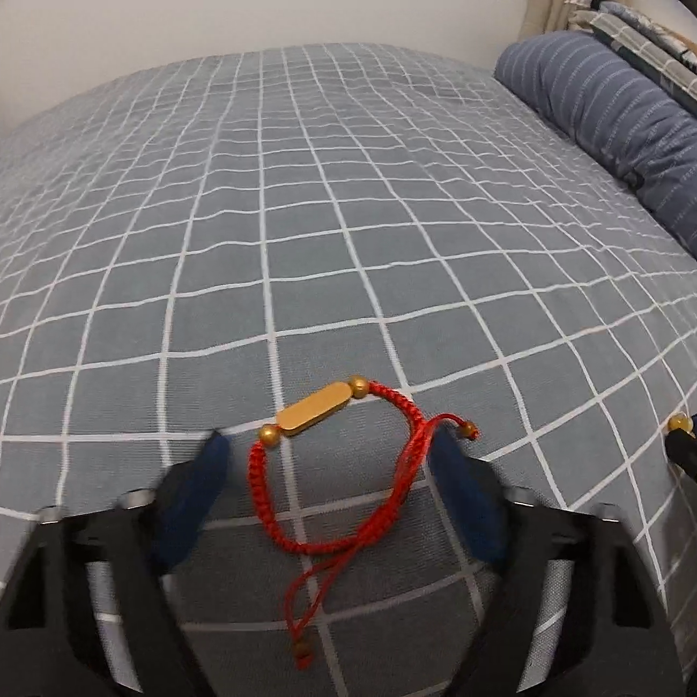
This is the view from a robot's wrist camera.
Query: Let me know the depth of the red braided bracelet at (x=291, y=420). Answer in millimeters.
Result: 110
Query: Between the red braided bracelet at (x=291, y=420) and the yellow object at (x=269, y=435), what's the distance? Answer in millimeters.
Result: 9
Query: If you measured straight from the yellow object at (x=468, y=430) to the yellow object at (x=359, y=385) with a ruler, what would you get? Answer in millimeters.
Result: 45
